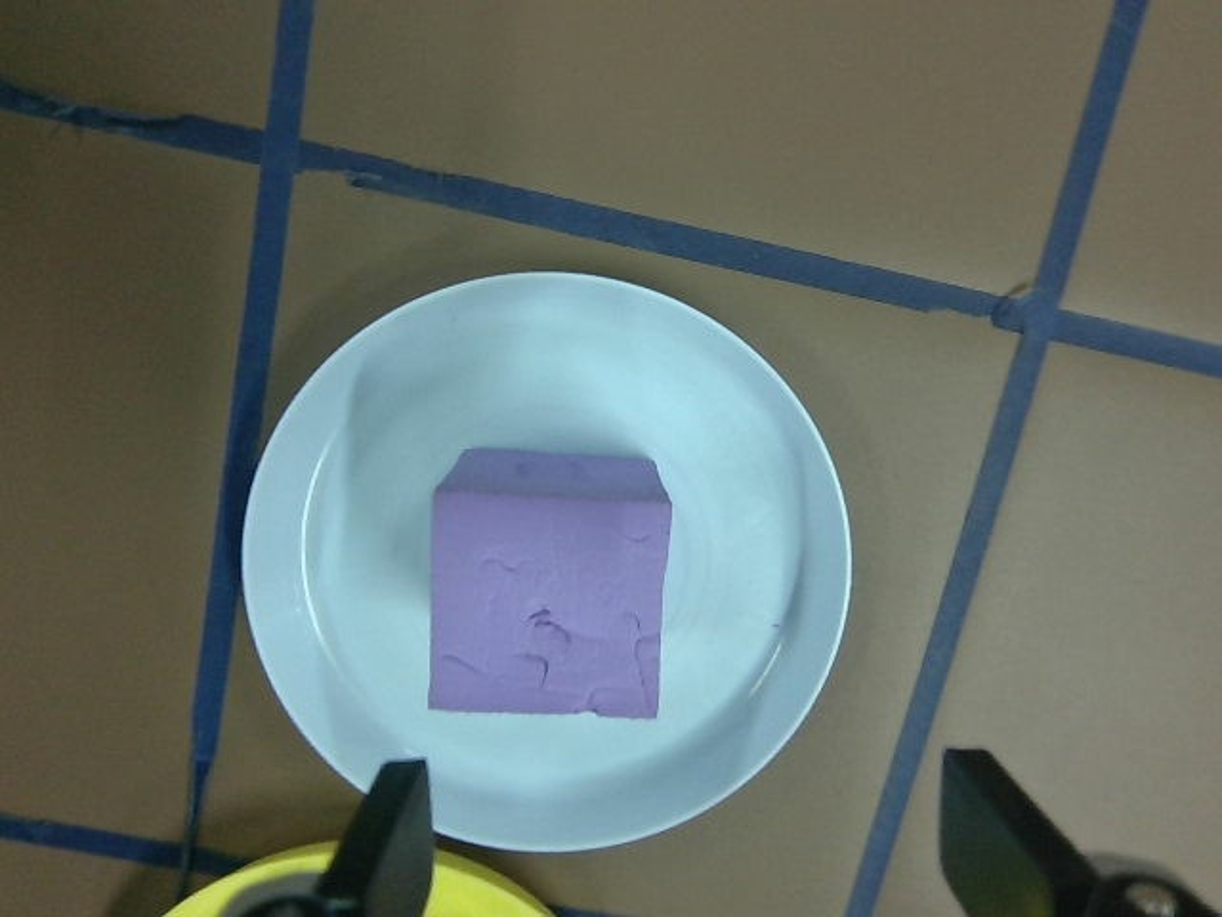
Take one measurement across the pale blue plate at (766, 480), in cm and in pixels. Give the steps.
Physical span ≈ 19.0 cm
Opposite edges: (280, 418), (815, 703)
Span in pixels = √((815 - 280)² + (703 - 418)²) = 606 px
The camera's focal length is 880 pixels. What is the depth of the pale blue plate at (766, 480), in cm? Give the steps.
Distance from the camera = focal length · physical span / span in pixels = 880 · 19.0 / 606 = 27.6 cm
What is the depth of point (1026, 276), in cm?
27.7
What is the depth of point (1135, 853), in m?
0.322
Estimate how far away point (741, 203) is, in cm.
26.9
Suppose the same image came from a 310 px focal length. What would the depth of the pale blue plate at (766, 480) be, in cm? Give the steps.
Distance from the camera = focal length · physical span / span in pixels = 310 · 19.0 / 606 = 9.7 cm
